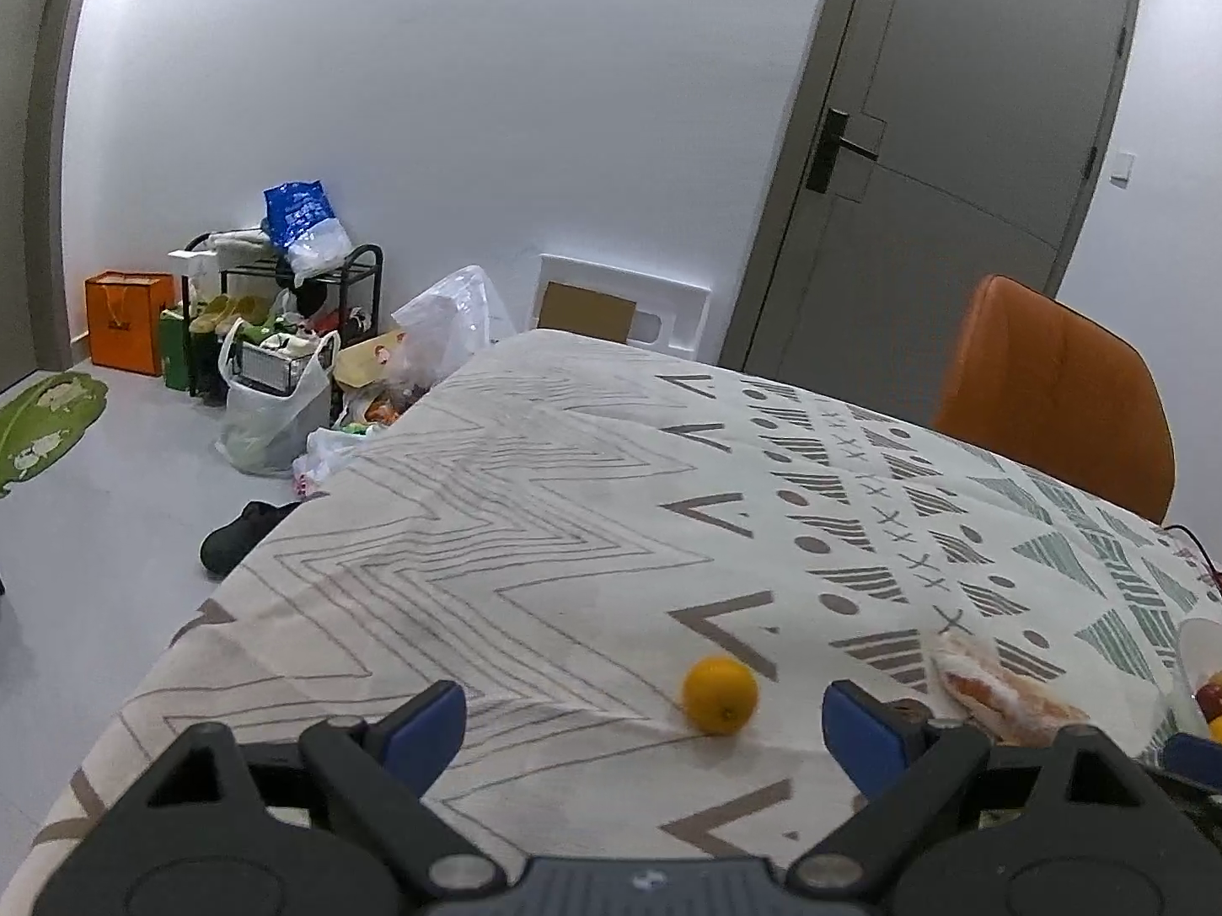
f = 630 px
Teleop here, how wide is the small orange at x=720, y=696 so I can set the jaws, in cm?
2.5 centimeters.
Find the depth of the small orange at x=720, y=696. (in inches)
7.5 inches.
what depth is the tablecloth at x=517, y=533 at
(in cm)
25.4 centimeters.
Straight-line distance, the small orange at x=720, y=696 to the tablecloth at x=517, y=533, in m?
0.111 meters.
